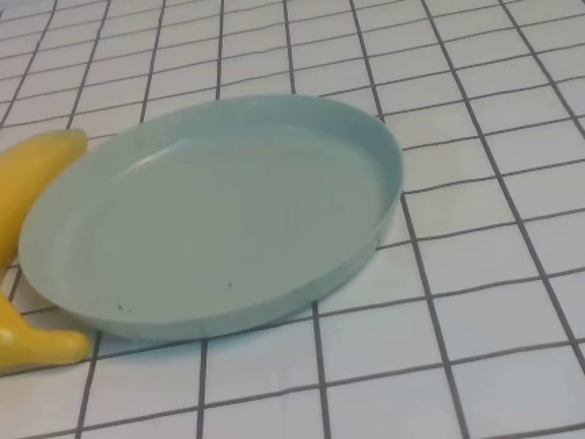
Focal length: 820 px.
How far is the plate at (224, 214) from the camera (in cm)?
38.7
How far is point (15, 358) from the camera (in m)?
0.348
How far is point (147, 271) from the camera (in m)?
0.394
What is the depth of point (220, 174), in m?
0.452
